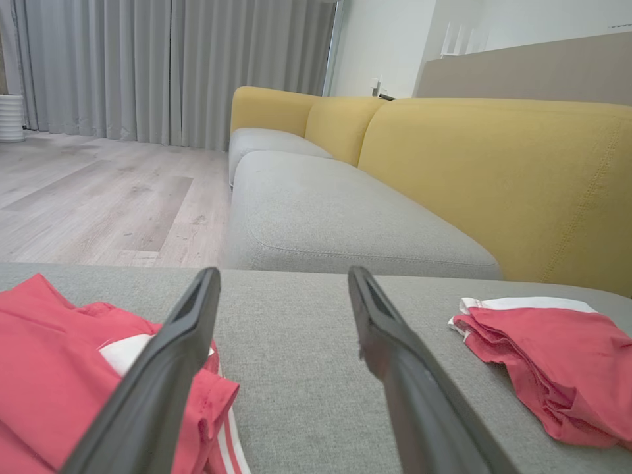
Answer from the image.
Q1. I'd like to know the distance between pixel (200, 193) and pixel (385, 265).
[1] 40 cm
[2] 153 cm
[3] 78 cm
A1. 2

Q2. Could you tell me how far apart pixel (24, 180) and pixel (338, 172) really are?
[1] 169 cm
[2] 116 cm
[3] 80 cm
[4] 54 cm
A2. 1

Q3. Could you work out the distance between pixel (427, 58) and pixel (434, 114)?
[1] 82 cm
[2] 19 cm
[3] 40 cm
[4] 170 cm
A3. 1

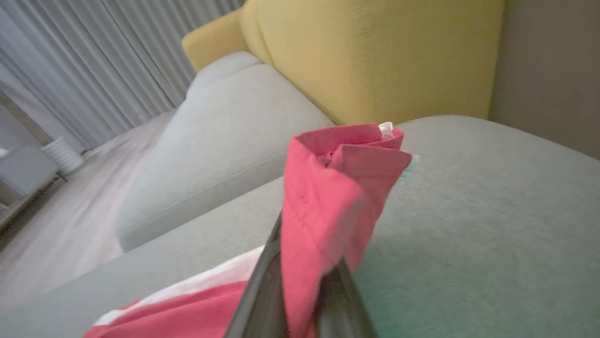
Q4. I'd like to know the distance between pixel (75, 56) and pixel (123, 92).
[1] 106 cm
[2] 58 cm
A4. 2

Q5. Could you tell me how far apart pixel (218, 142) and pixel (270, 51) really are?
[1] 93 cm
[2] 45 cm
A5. 1

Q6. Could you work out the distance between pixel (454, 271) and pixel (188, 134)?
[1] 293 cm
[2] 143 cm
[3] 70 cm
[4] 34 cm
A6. 3

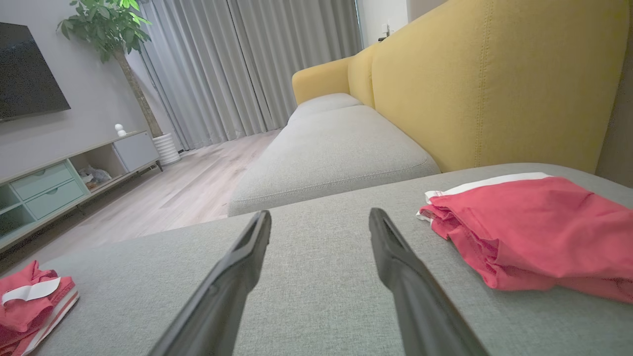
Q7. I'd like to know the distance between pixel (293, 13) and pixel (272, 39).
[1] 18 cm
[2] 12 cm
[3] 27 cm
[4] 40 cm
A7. 4

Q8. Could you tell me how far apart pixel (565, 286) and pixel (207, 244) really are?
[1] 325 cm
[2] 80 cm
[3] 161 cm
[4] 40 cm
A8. 4

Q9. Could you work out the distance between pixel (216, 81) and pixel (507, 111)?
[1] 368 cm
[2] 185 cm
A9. 1

